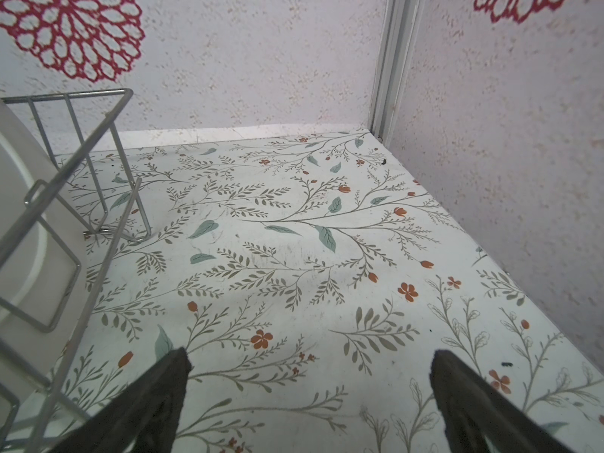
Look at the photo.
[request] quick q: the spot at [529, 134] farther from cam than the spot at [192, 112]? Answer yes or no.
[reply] No
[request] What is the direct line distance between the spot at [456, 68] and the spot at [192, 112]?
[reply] Approx. 40.7 cm
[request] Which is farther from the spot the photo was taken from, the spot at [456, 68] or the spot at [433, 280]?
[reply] The spot at [456, 68]
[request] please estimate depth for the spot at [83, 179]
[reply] Approx. 33.8 cm
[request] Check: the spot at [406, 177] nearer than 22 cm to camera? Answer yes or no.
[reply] No
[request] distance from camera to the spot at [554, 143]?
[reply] Approx. 22.8 cm
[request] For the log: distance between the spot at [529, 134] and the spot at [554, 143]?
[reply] Approx. 2.5 cm
